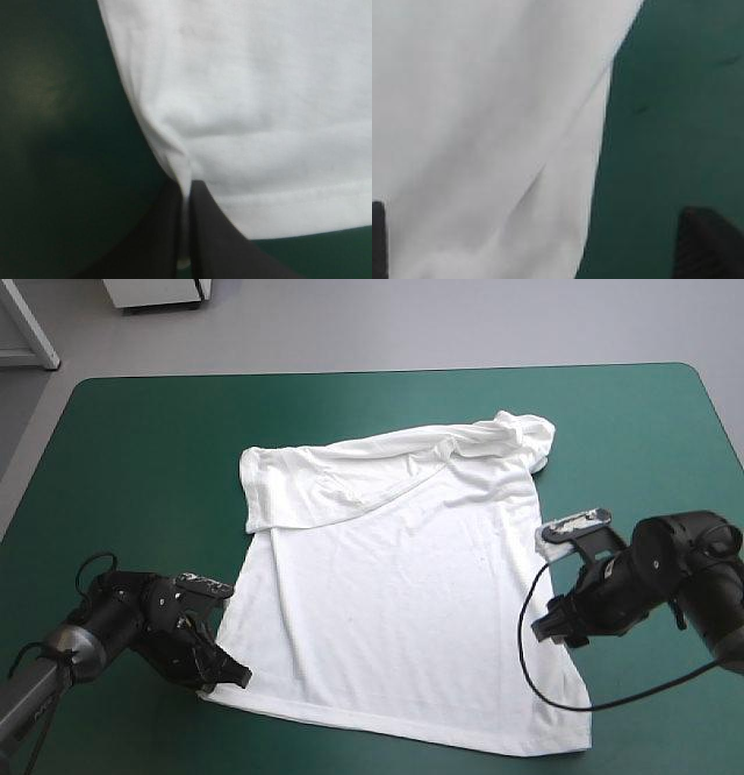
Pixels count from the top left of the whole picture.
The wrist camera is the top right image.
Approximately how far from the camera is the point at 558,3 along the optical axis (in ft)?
0.69

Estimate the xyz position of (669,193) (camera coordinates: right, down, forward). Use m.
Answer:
(0.037, 0.018, 0.229)

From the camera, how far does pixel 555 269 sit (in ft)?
0.77

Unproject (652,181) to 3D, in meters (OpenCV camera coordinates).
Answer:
(0.031, 0.014, 0.228)

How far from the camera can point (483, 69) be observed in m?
0.22

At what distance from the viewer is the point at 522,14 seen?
0.703 ft

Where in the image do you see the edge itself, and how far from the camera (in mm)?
[527,216], 235 mm

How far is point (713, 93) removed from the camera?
22.0 cm

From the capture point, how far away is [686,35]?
21.6cm

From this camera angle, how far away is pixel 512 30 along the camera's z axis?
21.6 centimetres

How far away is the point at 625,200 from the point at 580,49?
0.05 metres

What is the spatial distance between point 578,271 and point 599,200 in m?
0.03

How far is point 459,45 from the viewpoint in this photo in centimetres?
21.9

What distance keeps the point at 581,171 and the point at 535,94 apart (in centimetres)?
3.0
